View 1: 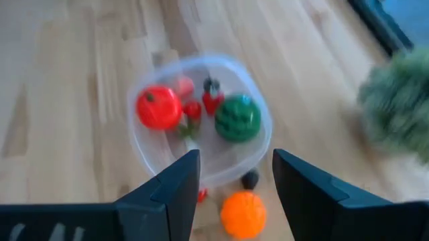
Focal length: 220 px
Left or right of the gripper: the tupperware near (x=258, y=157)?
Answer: right
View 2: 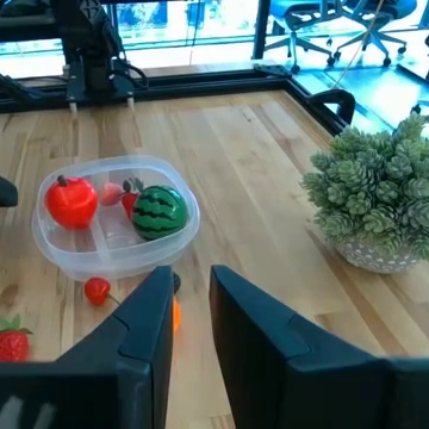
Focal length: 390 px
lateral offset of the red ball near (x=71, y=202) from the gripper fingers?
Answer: 0.11 m left
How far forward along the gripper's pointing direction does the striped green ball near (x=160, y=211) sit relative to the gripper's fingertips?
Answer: around 0.28 m
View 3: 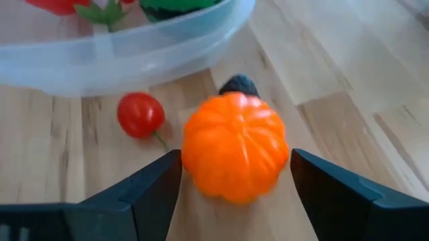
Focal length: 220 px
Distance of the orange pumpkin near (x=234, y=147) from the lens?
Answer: around 0.09 m
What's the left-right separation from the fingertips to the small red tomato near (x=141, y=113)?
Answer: 0.05 m left
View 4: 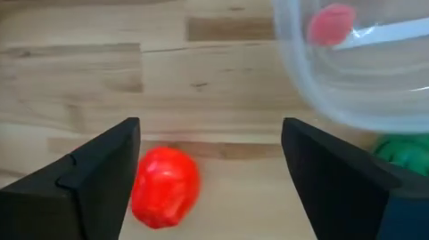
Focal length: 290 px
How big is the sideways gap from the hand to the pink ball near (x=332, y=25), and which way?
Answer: 0.10 m right
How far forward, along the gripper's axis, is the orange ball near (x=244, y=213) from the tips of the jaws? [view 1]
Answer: around 0.10 m
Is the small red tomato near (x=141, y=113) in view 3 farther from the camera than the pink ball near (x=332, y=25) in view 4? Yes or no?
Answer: no
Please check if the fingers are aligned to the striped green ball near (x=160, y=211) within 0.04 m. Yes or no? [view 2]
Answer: no
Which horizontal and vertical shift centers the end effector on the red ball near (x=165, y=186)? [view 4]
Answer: 0.03 m left, 0.10 m down
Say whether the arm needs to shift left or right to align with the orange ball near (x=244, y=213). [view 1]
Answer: right
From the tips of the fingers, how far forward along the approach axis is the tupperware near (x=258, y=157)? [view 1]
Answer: around 0.17 m
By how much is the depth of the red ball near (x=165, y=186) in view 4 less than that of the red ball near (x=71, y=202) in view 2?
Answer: 0.19 m
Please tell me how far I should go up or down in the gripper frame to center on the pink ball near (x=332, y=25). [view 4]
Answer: 0.02 m up
